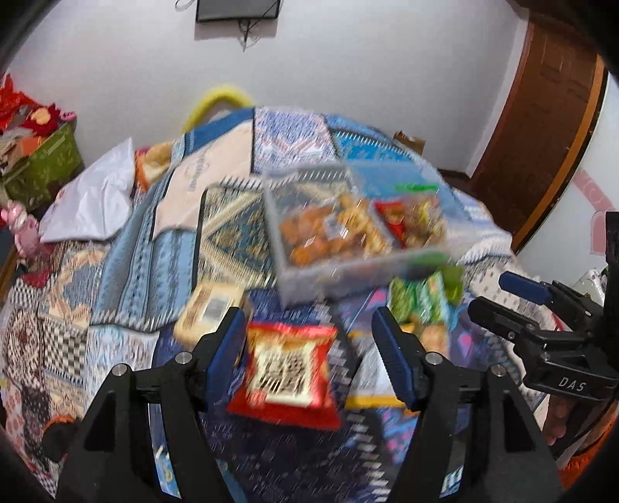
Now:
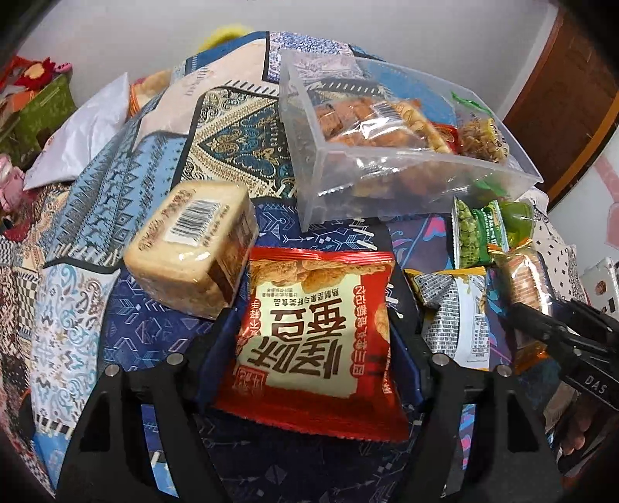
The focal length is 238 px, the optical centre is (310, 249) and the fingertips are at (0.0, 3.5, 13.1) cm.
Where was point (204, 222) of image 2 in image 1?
[220, 313]
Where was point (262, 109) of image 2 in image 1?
[251, 205]
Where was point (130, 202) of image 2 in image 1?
[160, 284]
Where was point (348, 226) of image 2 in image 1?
[312, 303]
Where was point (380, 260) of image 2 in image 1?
[327, 334]
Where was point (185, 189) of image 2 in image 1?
[205, 288]
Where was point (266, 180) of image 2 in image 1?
[258, 270]
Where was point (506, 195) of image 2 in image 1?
[449, 260]
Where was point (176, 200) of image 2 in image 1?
[200, 297]
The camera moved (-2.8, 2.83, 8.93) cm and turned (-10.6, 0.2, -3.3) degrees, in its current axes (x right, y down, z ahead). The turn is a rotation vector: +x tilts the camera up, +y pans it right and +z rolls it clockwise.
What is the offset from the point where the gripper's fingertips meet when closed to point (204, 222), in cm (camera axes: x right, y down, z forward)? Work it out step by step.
Match in image 1: (220, 313)
Lens distortion: too large to triangulate
Estimated depth ≈ 11.0 cm
Right of the camera ≈ -5.3 cm
Down from the camera ≈ -1.4 cm
From the fingertips = (right, down, depth) - fingertips = (-5.3, -1.4, 11.0) - (0.0, 3.5, 13.1) = (-5.3, -4.9, -2.1) cm
Between the fingers? no
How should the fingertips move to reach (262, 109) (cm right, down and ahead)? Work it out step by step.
Match in image 1: (251, 205)
Lens distortion: too large to triangulate
Estimated depth ≈ 24.3 cm
Right of the camera ≈ -5.6 cm
Down from the camera ≈ -16.6 cm
From the fingertips = (right, down, depth) - fingertips = (-5.6, -16.6, 24.3) - (0.0, 3.5, 13.1) = (-5.6, -20.1, 11.2) cm
Between the fingers? no
